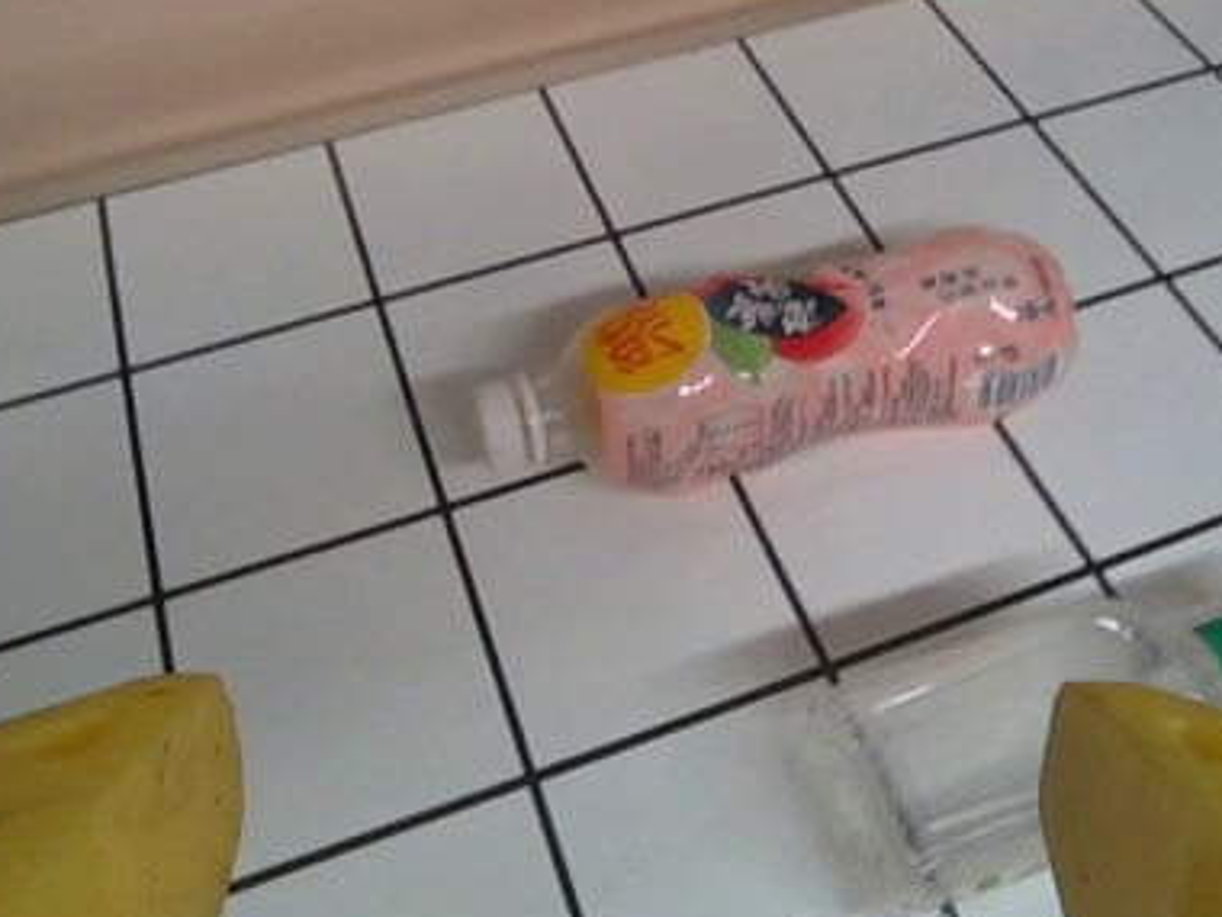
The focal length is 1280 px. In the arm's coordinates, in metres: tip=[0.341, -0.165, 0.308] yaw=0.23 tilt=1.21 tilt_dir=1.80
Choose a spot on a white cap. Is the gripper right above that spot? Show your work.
White cap: pixel (509, 407)
Spot straight below the gripper: below the image
Error right in the image: about -0.037 m
Error up in the image: about 0.211 m
Image right, in the arm's axes = (cos(yaw), sin(yaw)) = (cos(0.23), sin(0.23)) = (0.974, 0.228)
Image up, in the arm's axes = (-sin(yaw), cos(yaw)) = (-0.228, 0.974)
Move = error right * image right + error up * image up = -0.037 * (0.974, 0.228) + 0.211 * (-0.228, 0.974) = (-0.084, 0.197) m
New position = tip + move = (0.341, -0.165) + (-0.084, 0.197) = (0.257, 0.032) m
Distance to move = sqrt((-0.084)^2 + 0.197^2) = 0.214 m
Lined up (within 0.02 m)? 0.214 >= 0.02, so no
